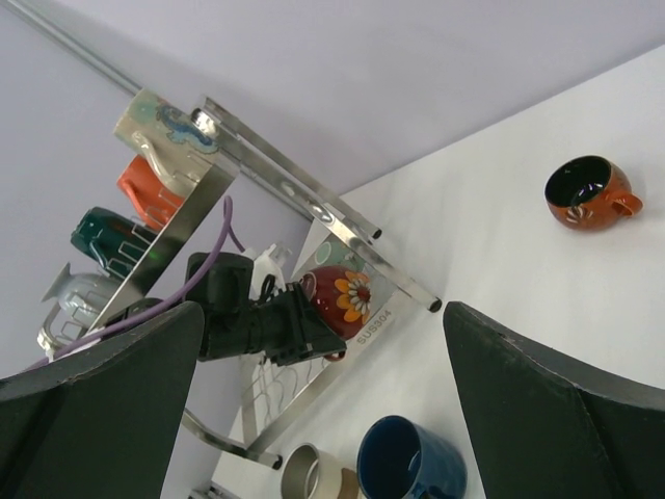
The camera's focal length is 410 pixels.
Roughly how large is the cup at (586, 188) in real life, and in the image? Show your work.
Physical size ≈ 8.7 cm
Edges: (573, 161), (606, 227)
Apparent size = √((606 − 573)² + (227 − 161)²) = 74 px
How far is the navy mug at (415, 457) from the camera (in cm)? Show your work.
Physical size ≈ 11.4 cm
Edges: (357, 457), (461, 457)
Apparent size = 461 − 357 = 104 px
Depth = focal length × physical size / apparent size = 410 × 11.4 / 104 = 44.9 cm
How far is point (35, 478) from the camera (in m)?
0.07
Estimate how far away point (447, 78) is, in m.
0.69
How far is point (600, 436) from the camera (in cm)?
6.5
